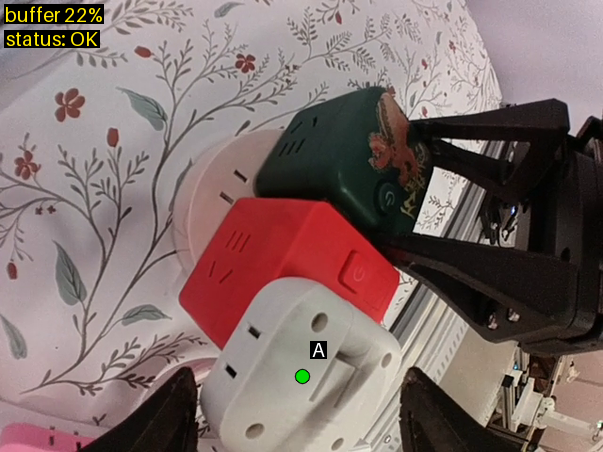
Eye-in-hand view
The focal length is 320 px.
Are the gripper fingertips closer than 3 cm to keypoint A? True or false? true
